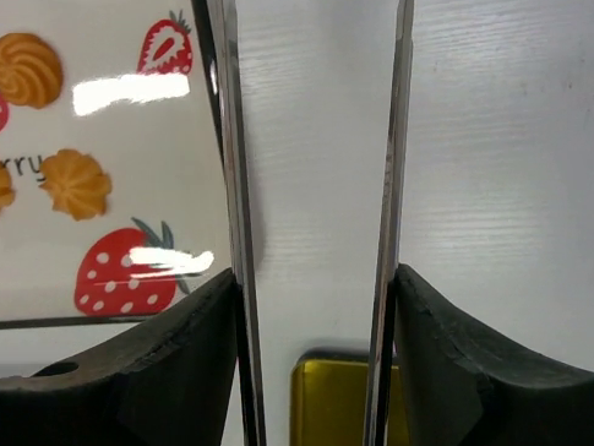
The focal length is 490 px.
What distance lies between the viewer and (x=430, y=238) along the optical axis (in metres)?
0.282

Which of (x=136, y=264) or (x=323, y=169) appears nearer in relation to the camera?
(x=323, y=169)

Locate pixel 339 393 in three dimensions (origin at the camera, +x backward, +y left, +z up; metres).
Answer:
(-0.326, -0.029, -0.115)

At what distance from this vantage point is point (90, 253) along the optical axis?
1.051 feet

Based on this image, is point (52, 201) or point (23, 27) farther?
point (52, 201)

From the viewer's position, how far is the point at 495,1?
0.770ft

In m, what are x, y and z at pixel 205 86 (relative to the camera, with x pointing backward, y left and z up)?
(-0.270, 0.050, 0.075)

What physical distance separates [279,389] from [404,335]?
0.243 metres

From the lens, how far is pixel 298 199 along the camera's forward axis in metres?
0.288

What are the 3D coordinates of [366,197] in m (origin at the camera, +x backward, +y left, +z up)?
(-0.281, -0.041, 0.015)

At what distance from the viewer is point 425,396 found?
0.089m

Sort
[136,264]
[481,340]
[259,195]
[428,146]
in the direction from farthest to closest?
1. [136,264]
2. [259,195]
3. [428,146]
4. [481,340]

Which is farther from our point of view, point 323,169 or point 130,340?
point 323,169

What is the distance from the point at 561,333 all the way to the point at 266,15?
0.256 meters

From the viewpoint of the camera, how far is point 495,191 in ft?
0.874

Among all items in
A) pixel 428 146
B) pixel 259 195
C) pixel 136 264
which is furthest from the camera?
pixel 136 264

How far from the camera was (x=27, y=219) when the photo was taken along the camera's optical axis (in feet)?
1.047

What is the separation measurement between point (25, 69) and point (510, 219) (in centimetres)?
28.4

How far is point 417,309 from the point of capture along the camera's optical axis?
103mm

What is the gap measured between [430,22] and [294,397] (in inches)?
9.83

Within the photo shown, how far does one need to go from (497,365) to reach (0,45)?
30.3 centimetres

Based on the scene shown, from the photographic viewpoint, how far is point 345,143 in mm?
272

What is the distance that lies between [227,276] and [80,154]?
8.09 inches
